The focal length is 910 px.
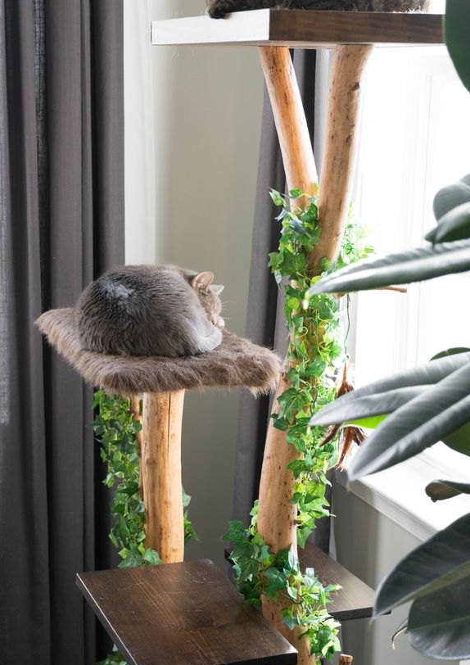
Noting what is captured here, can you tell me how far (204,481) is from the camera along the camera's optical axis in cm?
291

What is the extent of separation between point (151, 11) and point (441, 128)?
0.93 metres

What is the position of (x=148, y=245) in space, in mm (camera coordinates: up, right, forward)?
(259, -256, 2706)

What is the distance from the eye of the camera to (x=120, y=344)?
177 cm

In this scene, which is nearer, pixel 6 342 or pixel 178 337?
pixel 178 337

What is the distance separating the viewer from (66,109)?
2402 mm

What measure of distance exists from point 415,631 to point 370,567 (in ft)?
5.32

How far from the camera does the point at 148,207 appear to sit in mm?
2684

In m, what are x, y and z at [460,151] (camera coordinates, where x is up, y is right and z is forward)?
(0.44, 0.55, 2.25)

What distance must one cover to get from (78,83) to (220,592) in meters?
1.39

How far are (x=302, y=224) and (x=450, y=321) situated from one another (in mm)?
805

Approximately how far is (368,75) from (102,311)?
0.97 m

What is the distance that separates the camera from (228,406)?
113 inches

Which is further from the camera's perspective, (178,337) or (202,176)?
(202,176)

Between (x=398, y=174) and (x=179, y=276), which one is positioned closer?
(x=179, y=276)

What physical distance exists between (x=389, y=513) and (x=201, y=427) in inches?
34.0

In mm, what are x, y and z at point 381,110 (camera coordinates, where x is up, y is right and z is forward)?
(556, 369, 2290)

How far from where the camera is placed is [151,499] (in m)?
1.87

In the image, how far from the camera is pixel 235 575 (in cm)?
190

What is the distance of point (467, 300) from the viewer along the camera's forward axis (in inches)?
87.7

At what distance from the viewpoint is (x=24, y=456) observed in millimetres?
2521
